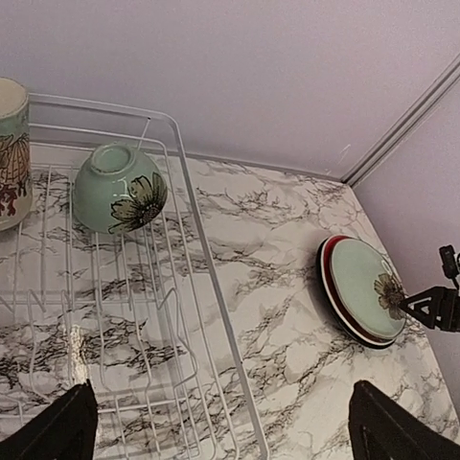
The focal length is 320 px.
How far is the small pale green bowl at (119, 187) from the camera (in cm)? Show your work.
Actual size ≈ 10.4 cm
Edges: (99, 233), (140, 150)
Apparent size = √((140 − 99)² + (233 − 150)²) = 93 px
Distance from the camera = focal length × actual size ÷ apparent size = 320 × 10.4 ÷ 93 = 35.8 cm
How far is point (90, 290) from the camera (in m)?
0.339
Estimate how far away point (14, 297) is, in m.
0.290
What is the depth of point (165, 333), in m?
0.354
